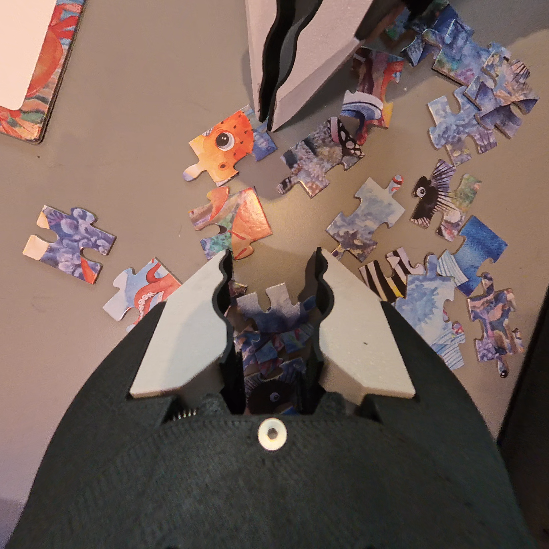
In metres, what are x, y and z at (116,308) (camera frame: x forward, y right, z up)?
(0.151, -0.103, -0.023)

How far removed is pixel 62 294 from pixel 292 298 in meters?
0.150

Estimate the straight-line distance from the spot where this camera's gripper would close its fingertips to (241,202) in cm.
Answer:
3.9

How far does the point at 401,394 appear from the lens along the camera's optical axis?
0.060 metres

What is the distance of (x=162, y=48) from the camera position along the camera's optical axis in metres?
0.146

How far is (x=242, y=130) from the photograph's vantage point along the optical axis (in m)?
0.151

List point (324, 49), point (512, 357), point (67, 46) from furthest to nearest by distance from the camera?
point (512, 357), point (67, 46), point (324, 49)

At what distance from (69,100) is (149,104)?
0.049 metres

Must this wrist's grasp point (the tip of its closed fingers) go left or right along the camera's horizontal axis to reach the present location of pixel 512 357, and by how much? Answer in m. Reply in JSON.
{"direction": "right", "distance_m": 0.172}

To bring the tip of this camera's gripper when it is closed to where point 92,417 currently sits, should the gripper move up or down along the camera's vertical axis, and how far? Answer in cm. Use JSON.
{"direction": "down", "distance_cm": 5.0}

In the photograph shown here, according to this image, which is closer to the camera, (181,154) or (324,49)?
(324,49)

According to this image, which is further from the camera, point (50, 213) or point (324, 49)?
point (50, 213)

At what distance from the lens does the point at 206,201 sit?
0.498 ft

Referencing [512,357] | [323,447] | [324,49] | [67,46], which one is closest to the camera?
[323,447]

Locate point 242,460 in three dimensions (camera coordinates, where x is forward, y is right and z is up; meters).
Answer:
(0.045, -0.006, -0.037)

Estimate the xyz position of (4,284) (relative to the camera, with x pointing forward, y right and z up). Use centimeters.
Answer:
(14.6, -17.2, -0.6)

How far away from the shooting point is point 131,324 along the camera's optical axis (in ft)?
0.499

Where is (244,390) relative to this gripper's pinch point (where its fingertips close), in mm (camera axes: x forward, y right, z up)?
(5, -21, -95)

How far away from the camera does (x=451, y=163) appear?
0.161 m

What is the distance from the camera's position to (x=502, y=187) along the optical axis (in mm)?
162

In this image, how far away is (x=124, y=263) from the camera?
0.496ft

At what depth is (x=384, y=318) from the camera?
0.083 meters

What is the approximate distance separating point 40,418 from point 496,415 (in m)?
0.315

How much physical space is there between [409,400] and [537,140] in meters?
0.222

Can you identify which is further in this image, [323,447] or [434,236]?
[434,236]

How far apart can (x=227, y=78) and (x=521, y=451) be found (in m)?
0.318

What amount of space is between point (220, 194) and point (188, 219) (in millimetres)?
27
